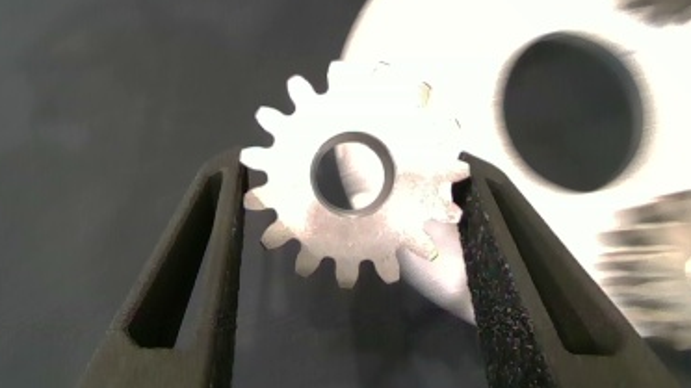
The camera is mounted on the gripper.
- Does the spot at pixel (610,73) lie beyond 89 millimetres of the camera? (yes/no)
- Yes
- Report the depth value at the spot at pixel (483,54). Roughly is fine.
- 190 millimetres
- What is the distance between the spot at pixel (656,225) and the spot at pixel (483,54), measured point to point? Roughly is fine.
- 70 millimetres
